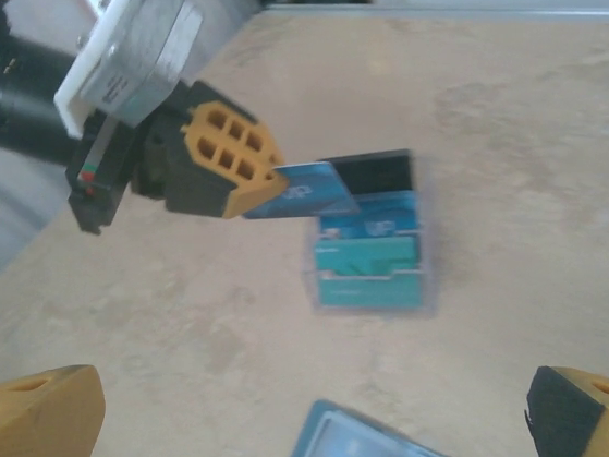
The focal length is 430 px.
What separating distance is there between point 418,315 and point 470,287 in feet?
0.156

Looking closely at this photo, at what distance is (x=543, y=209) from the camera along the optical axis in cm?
35.9

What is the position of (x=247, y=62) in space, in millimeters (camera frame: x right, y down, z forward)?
(-94, -274, 713)

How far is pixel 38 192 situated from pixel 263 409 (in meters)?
0.553

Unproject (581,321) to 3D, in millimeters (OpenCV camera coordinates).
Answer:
(197, 66, 298)

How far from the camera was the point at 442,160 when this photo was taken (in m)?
0.432

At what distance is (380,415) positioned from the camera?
1.031 feet

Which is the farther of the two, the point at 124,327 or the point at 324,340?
the point at 124,327

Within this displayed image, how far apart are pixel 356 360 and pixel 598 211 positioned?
0.755 feet

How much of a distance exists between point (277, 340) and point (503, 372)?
18.6cm

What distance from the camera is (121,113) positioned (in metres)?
0.171

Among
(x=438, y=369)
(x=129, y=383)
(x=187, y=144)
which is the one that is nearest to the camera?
(x=187, y=144)

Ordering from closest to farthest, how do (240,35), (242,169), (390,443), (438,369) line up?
(242,169)
(390,443)
(438,369)
(240,35)

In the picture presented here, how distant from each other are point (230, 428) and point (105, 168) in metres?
0.253

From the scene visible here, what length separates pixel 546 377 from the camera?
0.087 metres

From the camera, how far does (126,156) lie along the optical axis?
0.195 meters

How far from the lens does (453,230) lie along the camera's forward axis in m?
0.380

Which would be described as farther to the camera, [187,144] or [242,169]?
[242,169]

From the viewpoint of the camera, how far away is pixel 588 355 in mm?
285

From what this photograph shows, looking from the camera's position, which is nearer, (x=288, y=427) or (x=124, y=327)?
(x=288, y=427)

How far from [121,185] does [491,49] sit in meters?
0.472

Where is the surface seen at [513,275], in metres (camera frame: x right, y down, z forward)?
(0.166, 0.037, 0.336)

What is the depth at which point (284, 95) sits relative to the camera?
0.610 m
